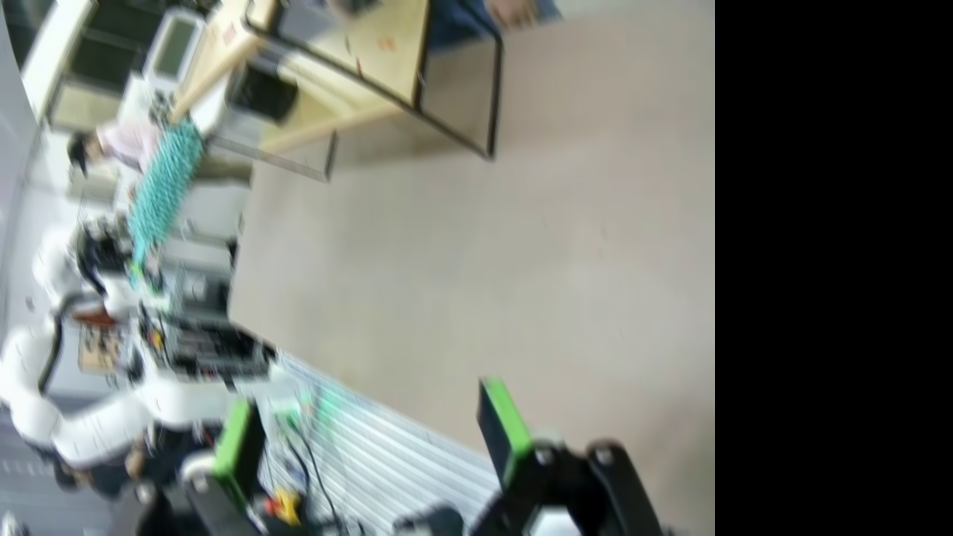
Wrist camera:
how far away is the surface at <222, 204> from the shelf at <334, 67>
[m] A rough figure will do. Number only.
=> 3.8
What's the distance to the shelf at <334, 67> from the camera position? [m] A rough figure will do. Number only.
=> 0.3
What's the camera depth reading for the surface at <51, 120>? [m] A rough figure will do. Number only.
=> 3.8
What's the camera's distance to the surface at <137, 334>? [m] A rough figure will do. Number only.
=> 2.7
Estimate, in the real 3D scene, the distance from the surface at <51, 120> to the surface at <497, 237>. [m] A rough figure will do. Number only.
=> 5.7
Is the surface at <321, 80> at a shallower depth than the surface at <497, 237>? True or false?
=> false
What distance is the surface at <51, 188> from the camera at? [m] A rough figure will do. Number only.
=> 4.2
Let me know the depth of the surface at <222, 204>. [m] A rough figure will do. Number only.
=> 3.9
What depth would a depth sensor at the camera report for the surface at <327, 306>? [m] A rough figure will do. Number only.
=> 0.7
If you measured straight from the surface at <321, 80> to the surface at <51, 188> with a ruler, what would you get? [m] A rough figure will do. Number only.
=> 5.5
